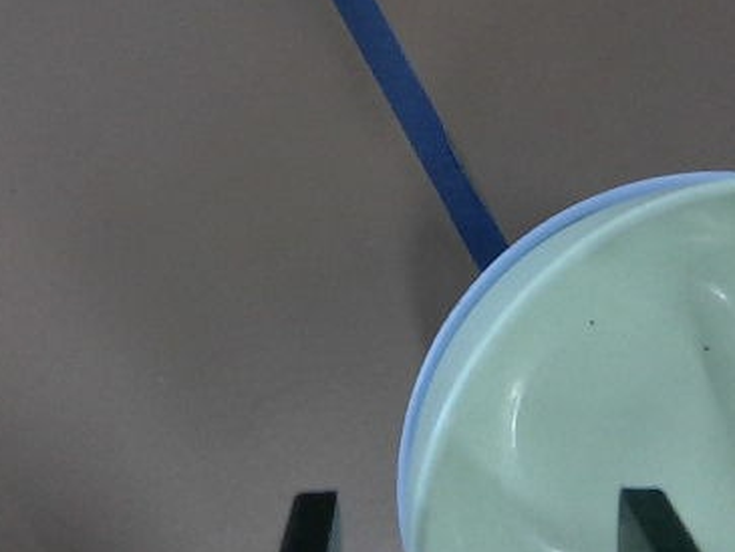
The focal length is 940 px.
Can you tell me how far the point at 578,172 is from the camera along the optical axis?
0.821 feet

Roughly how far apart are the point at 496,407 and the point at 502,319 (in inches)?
2.25

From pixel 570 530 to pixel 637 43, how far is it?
0.421ft

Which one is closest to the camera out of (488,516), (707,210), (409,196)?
(707,210)

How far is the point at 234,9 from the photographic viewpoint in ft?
0.81

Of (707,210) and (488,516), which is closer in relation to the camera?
(707,210)

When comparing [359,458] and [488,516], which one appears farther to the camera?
[359,458]

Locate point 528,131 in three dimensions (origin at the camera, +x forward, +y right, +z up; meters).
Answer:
(0.249, 0.043, 0.039)

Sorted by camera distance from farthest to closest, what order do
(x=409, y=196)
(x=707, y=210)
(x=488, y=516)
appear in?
(x=409, y=196)
(x=488, y=516)
(x=707, y=210)

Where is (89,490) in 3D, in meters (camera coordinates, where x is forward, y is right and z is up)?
(0.269, -0.077, -0.059)

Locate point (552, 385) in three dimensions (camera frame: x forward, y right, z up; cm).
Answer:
(23.9, 4.7, -2.8)

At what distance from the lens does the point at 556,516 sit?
0.792 ft

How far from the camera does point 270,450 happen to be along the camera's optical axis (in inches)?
10.46

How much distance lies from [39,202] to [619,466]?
16.9 cm

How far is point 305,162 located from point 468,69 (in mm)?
50

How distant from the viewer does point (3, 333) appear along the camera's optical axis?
0.26 metres

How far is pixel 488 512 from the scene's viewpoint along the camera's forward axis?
23.2 cm

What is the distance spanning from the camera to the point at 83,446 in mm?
267

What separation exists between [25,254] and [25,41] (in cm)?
5.7

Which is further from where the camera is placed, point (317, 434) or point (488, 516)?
point (317, 434)

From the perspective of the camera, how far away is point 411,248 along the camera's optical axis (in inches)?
10.05

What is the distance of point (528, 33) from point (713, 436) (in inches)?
4.60

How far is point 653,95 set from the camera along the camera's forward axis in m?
0.25
